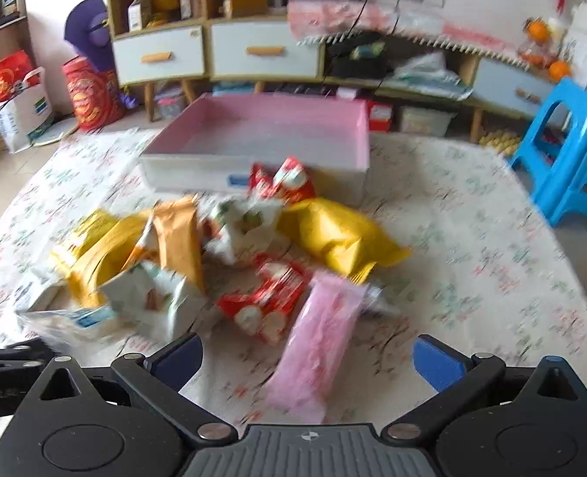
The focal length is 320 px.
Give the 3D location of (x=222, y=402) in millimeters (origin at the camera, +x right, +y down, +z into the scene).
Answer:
(-49, 108, 193)

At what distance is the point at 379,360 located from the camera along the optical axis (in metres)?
0.218

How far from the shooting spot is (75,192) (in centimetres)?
36.9

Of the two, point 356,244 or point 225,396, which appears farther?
point 356,244

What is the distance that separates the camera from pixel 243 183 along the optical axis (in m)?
0.332

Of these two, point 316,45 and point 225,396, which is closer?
point 225,396

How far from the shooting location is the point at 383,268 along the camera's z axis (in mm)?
278

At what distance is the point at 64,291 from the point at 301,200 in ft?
0.817

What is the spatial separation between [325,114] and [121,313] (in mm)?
392

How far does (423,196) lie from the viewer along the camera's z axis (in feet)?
1.169

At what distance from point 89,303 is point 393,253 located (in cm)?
25.5

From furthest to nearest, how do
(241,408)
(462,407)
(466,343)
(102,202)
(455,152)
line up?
1. (455,152)
2. (102,202)
3. (466,343)
4. (241,408)
5. (462,407)

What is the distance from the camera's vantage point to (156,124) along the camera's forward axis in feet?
3.880

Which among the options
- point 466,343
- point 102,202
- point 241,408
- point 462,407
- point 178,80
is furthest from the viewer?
point 178,80

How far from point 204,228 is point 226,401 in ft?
0.433

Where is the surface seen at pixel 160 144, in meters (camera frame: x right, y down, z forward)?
(-0.166, -0.118, 0.368)

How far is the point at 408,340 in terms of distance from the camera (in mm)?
229

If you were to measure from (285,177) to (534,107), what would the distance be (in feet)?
3.955

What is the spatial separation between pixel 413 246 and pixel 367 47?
864 millimetres

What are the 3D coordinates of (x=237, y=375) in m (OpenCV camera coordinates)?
(-0.040, 0.094, 0.207)

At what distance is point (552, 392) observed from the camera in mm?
62

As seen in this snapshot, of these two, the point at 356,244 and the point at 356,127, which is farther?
the point at 356,127

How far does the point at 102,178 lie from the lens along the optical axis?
0.388m
